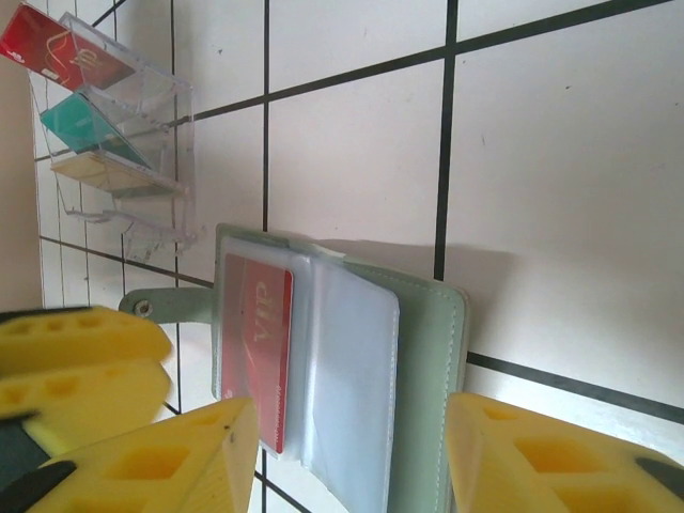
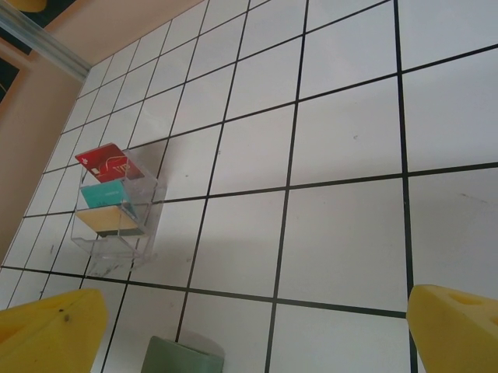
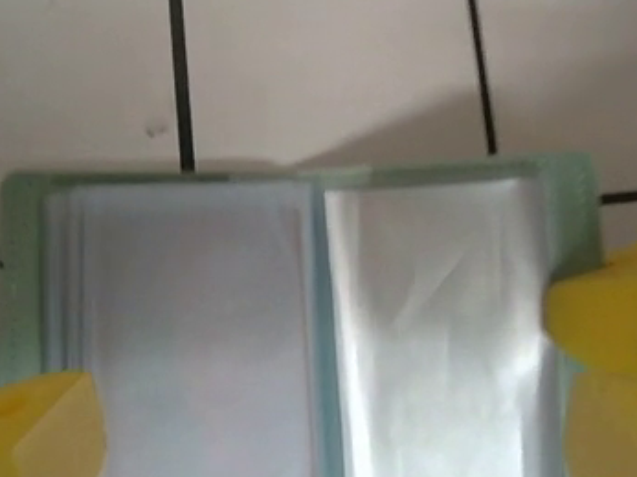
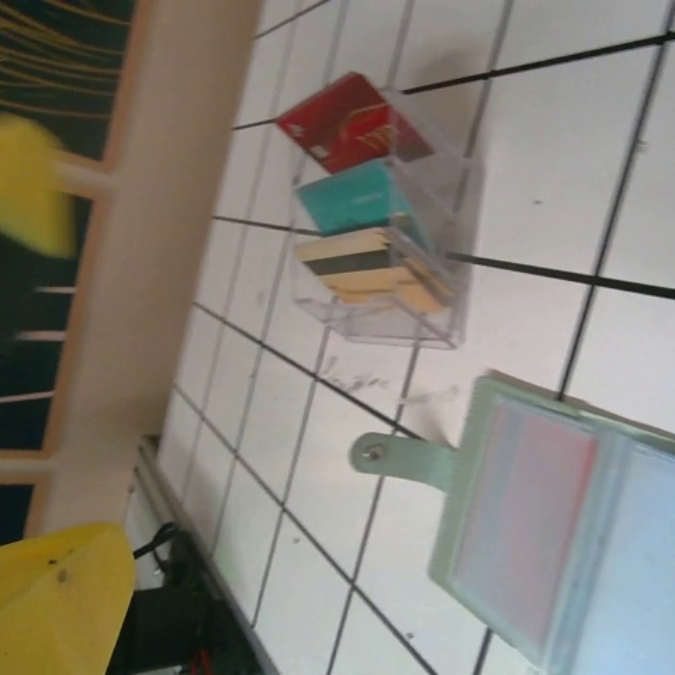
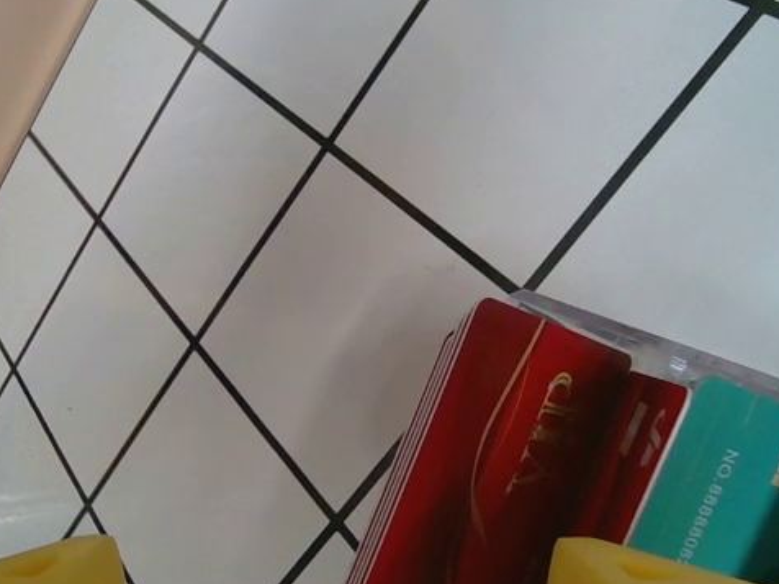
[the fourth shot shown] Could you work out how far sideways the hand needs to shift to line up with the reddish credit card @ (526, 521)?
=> 5.4 centimetres right.
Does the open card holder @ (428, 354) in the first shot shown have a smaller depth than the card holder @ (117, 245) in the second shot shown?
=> Yes.
